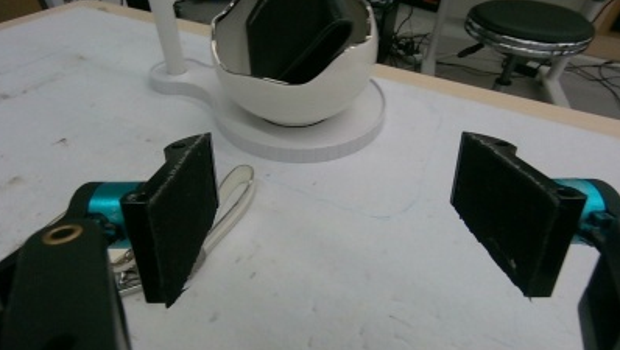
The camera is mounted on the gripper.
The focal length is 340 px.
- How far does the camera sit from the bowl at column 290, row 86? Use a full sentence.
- The bowl at column 290, row 86 has a depth from the camera of 23.8 centimetres.
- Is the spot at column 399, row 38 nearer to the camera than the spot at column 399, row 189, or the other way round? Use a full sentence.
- Depth-wise, of the spot at column 399, row 189 and the spot at column 399, row 38, the nearer is the spot at column 399, row 189.
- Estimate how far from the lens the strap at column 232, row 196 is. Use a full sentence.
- Measured from the camera, the strap at column 232, row 196 is 24.9 centimetres away.
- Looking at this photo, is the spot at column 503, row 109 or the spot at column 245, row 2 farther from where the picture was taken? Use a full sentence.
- Measured from the camera, the farther of the spot at column 503, row 109 and the spot at column 245, row 2 is the spot at column 503, row 109.
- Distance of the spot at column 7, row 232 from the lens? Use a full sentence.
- Judging by eye, the spot at column 7, row 232 is 22.2 centimetres from the camera.
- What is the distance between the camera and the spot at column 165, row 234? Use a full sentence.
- Along the camera's viewing axis, the spot at column 165, row 234 is 7.7 centimetres out.
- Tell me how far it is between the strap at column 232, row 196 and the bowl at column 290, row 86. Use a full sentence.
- Going straight from the strap at column 232, row 196 to the bowl at column 290, row 86 covers 9.0 centimetres.
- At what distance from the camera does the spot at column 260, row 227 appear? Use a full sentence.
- The spot at column 260, row 227 is at a depth of 23.0 centimetres.
